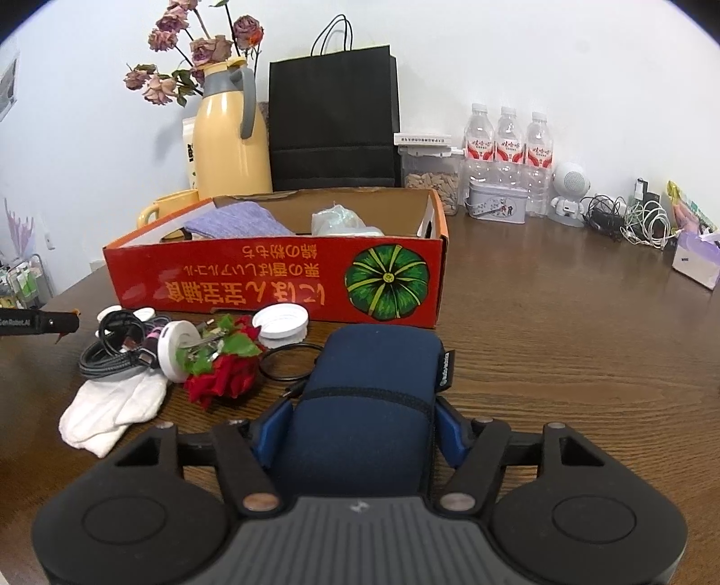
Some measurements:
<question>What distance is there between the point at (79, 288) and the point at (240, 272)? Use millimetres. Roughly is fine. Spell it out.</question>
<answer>three hundred sixty millimetres</answer>
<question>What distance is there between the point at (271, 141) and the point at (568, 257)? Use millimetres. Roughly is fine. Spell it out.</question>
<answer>five hundred seventy-three millimetres</answer>
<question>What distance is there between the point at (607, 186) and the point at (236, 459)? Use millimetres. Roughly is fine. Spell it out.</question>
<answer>eight hundred twenty-six millimetres</answer>
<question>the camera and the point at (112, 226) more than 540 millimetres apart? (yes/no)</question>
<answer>yes</answer>
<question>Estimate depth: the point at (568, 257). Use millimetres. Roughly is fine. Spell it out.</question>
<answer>three hundred ninety-four millimetres</answer>
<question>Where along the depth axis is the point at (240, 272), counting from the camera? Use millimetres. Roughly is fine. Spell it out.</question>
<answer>two hundred forty-four millimetres</answer>
